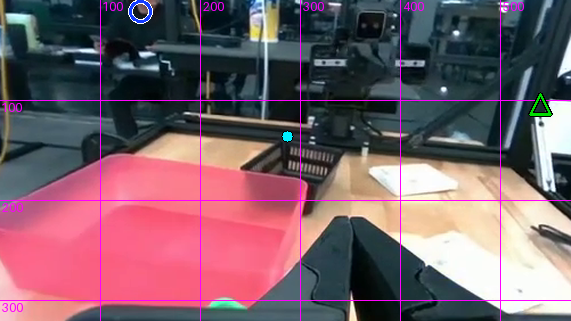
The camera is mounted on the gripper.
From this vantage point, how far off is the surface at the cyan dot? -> About 77.0 cm.
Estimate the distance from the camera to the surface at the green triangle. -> About 66.9 cm.
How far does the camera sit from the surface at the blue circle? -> About 206.1 cm.
